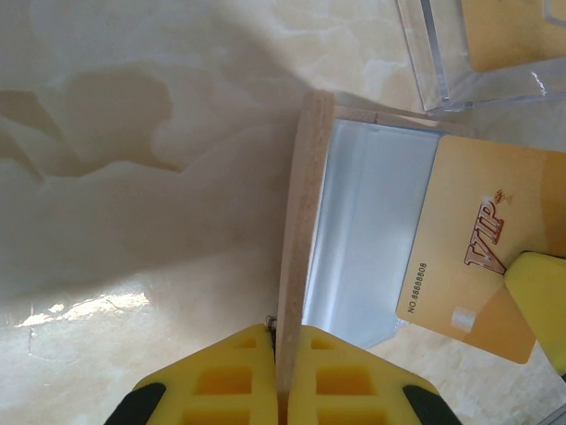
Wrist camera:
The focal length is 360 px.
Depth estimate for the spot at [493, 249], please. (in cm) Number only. 14.6
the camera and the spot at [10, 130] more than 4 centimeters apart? yep
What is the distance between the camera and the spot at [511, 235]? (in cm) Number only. 14.2
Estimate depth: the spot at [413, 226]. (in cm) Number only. 15.7
